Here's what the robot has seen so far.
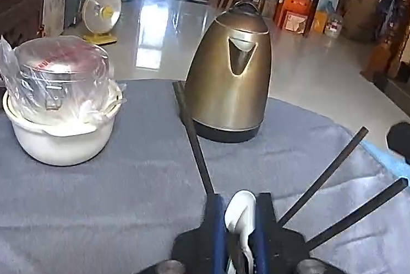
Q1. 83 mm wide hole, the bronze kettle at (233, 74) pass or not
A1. no

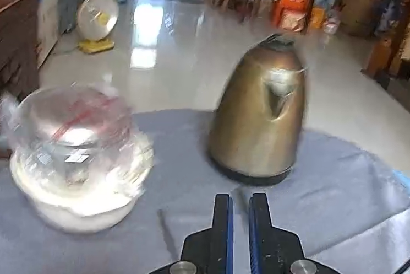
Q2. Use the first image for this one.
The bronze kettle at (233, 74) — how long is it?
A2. approx. 242 mm

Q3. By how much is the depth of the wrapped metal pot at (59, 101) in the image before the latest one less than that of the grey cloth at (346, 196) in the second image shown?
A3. 181 mm

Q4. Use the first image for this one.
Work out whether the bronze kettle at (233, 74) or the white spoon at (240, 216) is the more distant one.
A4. the bronze kettle

